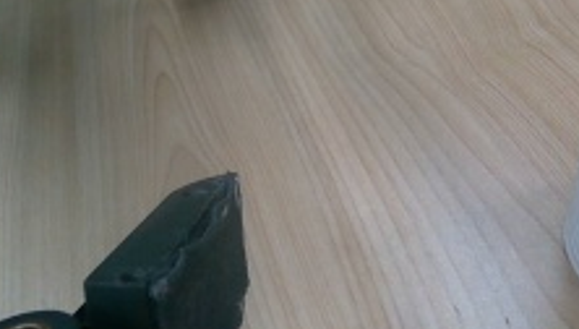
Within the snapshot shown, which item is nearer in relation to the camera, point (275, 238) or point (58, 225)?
point (275, 238)

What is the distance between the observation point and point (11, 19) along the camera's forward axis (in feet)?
1.289

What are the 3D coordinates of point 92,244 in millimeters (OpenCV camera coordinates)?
(-80, 33, 253)

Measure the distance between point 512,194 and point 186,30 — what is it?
213mm

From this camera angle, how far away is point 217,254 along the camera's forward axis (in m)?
0.089

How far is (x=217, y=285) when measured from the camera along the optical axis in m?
0.089

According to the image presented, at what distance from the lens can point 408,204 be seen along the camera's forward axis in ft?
0.741

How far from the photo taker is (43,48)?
362 millimetres

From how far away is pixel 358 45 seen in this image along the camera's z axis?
300 millimetres

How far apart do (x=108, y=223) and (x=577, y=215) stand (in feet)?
0.626

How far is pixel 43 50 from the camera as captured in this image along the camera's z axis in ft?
1.184

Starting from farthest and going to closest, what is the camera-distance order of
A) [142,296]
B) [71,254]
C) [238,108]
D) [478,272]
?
[238,108] > [71,254] > [478,272] > [142,296]

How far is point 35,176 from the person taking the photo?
11.37 inches

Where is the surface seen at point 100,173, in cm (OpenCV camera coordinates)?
(-8.5, 0.5, 28.0)

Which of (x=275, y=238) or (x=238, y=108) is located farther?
(x=238, y=108)

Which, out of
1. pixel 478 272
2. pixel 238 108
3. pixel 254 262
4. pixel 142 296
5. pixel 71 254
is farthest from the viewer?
pixel 238 108

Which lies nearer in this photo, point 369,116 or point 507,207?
point 507,207

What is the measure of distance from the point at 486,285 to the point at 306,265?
0.068 m

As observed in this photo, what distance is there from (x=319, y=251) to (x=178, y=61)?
15.4 cm

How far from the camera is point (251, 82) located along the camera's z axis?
0.984ft

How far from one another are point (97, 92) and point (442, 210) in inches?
7.80

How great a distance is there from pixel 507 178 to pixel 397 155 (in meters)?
0.048

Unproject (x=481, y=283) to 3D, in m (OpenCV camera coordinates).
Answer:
(0.069, 0.043, 0.195)
